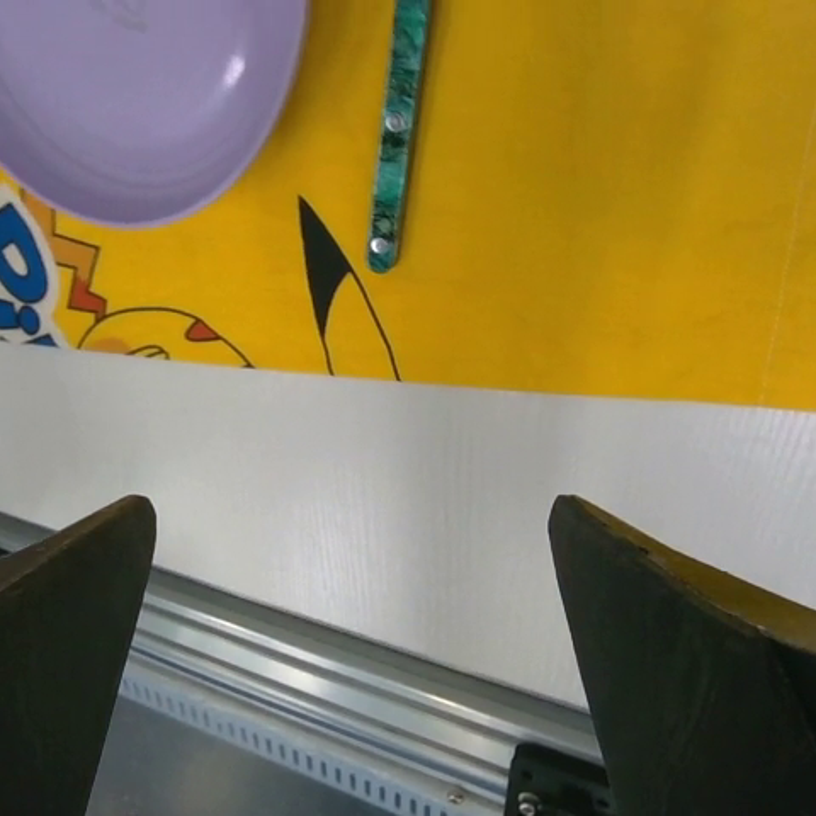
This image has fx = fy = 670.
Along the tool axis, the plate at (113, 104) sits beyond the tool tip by 20.5cm.
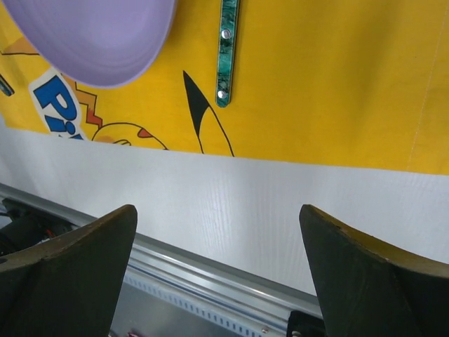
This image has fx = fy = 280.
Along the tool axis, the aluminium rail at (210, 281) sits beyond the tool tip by 5.2cm.
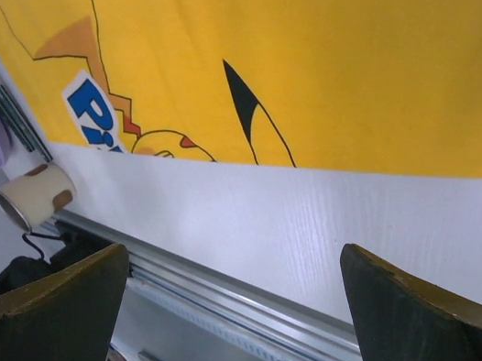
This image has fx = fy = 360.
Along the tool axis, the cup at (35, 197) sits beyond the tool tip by 23.5cm.
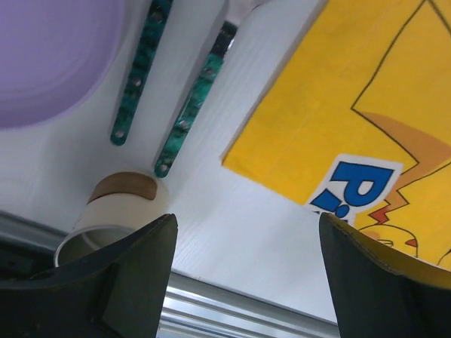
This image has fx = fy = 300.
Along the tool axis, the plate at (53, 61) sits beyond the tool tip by 11.2cm.
